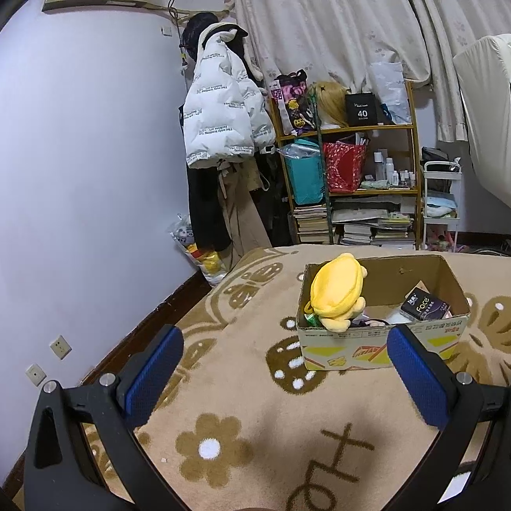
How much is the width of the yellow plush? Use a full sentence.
The width of the yellow plush is 8.5cm.
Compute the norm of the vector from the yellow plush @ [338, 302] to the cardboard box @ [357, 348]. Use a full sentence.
Between the yellow plush @ [338, 302] and the cardboard box @ [357, 348], the distance is 8.6cm.
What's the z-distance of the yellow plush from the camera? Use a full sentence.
Seen from the camera, the yellow plush lies at a depth of 27.4cm.
